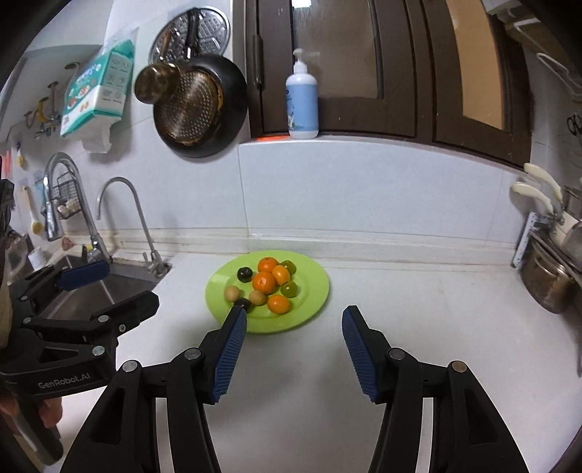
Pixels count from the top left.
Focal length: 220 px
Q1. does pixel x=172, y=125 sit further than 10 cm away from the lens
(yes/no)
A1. yes

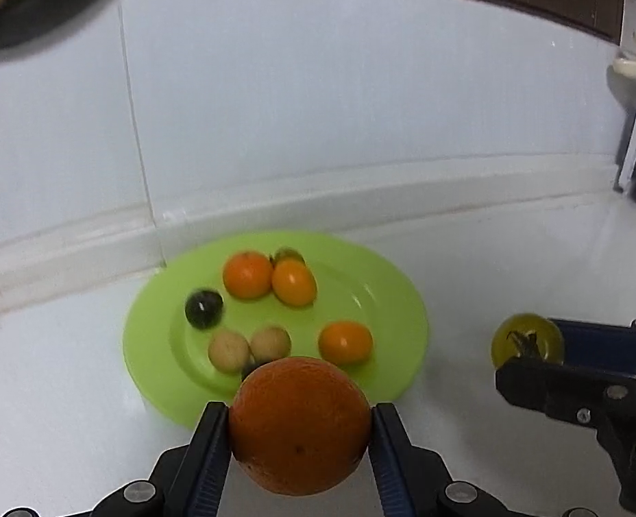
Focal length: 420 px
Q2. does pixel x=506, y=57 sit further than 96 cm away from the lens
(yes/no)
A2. no

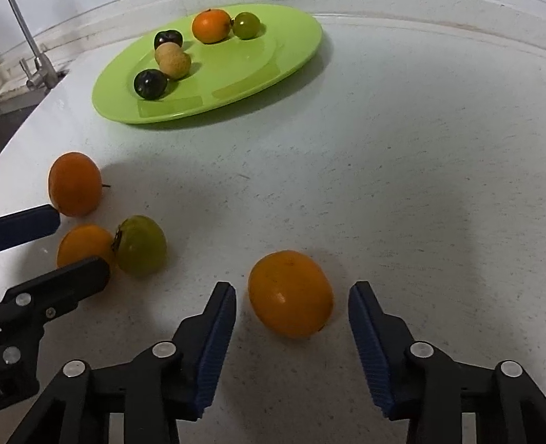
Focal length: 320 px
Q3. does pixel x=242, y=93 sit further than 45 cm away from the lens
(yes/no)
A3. no

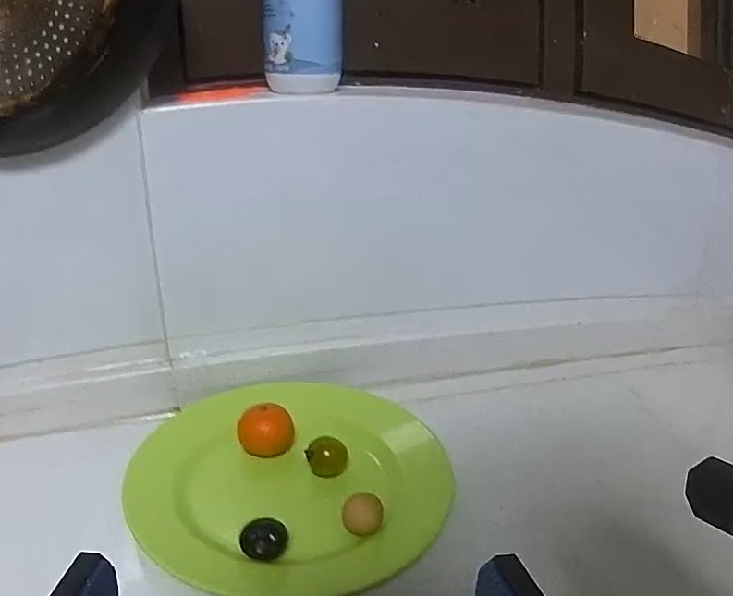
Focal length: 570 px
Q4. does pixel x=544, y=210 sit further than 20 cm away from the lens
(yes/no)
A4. yes

